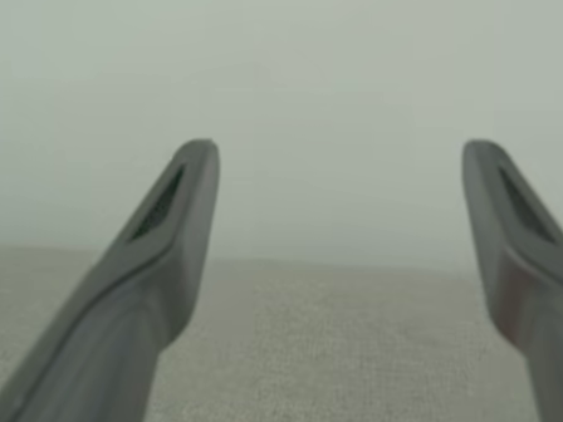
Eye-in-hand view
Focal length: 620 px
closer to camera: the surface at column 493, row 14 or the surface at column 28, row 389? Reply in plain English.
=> I'd say the surface at column 28, row 389.
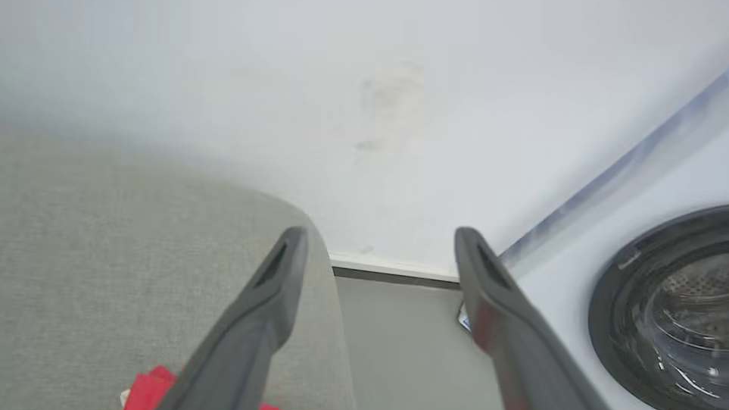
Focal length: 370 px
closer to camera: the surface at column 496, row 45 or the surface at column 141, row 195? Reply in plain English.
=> I'd say the surface at column 141, row 195.
